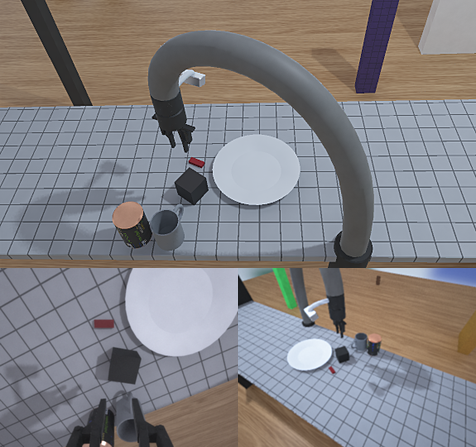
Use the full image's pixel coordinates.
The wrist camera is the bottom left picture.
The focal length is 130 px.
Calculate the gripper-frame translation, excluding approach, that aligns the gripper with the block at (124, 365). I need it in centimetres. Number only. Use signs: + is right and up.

(1.2, 0.2)

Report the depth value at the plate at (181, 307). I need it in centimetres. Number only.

28.6

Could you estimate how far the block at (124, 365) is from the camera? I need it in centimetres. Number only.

26.5

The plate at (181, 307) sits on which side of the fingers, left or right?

right

